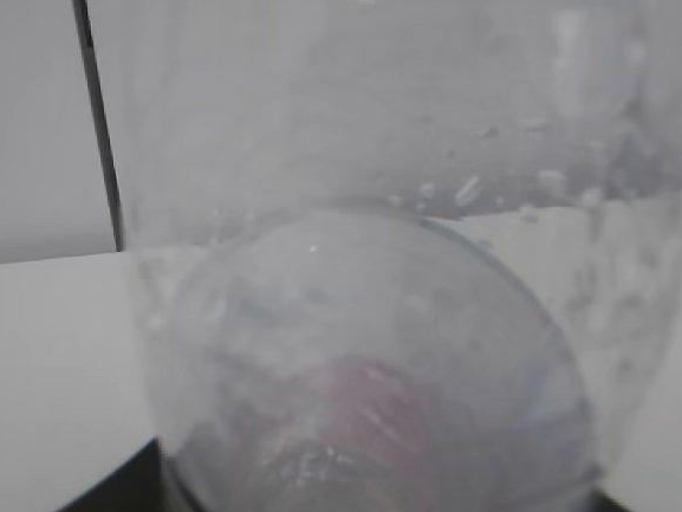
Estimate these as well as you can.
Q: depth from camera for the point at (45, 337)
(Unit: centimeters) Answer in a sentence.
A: Its depth is about 27.6 cm.
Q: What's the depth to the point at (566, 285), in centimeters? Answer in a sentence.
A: I'd say 36.2 cm.
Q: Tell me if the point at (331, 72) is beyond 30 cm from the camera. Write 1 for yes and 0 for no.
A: 1
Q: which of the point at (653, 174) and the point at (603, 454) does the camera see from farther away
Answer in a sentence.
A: The more distant is the point at (653, 174).
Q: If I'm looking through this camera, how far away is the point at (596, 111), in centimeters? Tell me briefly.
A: 47.0 cm.
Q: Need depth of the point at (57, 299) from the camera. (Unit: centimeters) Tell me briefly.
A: Approximately 30.3 cm.
